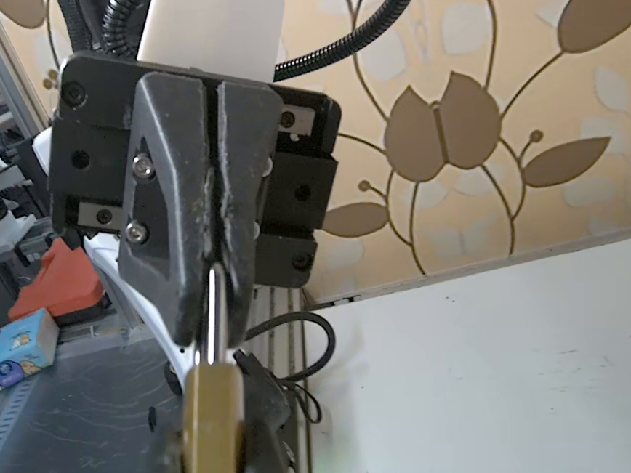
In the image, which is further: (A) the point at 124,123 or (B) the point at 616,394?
(B) the point at 616,394

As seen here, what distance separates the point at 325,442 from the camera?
0.598m

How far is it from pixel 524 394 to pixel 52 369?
0.698 meters

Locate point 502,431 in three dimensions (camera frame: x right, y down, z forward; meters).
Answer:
(0.177, 0.177, 0.566)

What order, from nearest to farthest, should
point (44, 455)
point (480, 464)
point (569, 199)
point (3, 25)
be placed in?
point (480, 464) → point (3, 25) → point (44, 455) → point (569, 199)

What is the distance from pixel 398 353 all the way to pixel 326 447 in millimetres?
147

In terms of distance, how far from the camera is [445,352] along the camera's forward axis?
659mm

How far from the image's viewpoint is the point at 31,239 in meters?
1.241

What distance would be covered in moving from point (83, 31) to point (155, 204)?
127 millimetres

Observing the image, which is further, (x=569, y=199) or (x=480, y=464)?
(x=569, y=199)

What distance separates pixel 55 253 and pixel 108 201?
1.000m

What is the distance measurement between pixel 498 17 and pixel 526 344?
1.218ft

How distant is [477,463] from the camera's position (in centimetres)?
54.4

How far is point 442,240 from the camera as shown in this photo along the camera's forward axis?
2.669ft

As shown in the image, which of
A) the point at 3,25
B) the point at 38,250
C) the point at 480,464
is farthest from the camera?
the point at 38,250

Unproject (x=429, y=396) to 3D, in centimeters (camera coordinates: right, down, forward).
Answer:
(11.9, 16.3, 61.5)

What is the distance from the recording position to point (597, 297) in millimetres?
671

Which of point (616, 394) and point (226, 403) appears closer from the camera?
point (226, 403)

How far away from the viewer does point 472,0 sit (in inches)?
24.98

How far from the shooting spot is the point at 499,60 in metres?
0.677

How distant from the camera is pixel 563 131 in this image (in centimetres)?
73.4

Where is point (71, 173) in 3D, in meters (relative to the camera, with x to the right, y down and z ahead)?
(-0.086, -0.021, 0.158)

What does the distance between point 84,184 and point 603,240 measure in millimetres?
797
